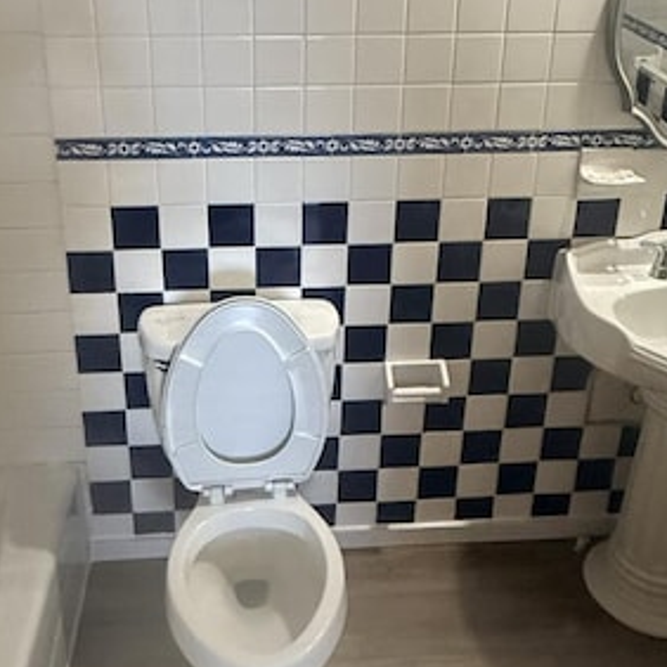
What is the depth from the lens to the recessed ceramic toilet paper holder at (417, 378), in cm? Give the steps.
Edge pixels: (384, 380), (450, 380)
Real size across the view ≈ 13.9 cm
Size in the image = 450 − 384 = 66 px
Focal length ≈ 800 px
Distance = focal length × real size ÷ size in the image = 800 × 13.9 ÷ 66 = 168.5 cm
